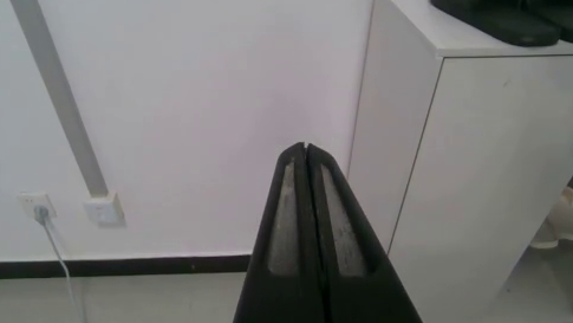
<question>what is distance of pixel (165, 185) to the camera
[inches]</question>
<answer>36.1 in</answer>
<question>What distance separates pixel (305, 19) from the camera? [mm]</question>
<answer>731 mm</answer>
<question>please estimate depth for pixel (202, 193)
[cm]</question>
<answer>94.4 cm</answer>
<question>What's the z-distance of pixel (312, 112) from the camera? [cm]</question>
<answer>84.1 cm</answer>
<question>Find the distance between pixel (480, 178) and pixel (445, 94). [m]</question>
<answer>0.179 m</answer>
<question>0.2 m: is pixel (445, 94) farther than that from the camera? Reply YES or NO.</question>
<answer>YES</answer>
